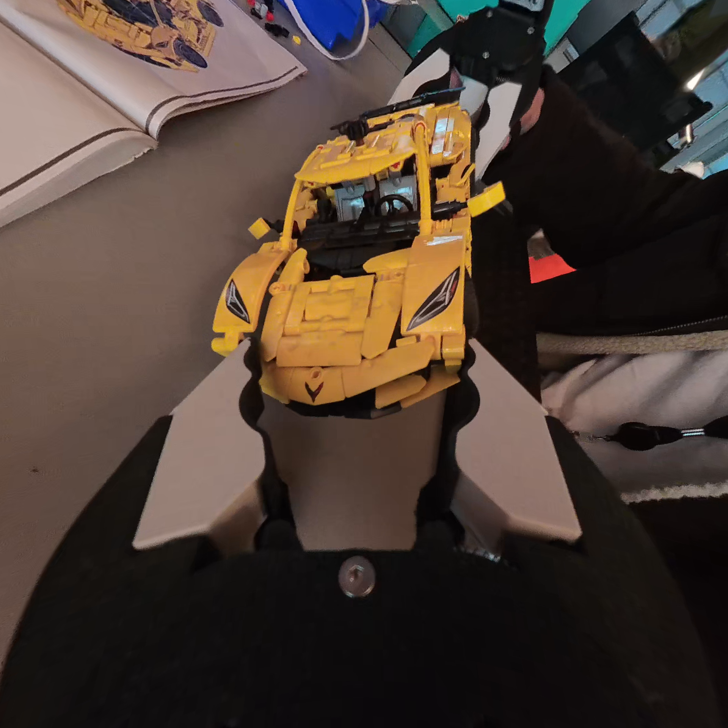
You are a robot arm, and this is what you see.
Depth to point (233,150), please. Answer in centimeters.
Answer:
24.5
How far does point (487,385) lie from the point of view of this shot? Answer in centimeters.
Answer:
10.0
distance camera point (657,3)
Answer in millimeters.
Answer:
4308
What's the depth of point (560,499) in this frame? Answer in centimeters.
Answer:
6.6
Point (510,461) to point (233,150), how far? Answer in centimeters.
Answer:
29.5
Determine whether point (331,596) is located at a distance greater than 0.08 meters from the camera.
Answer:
no
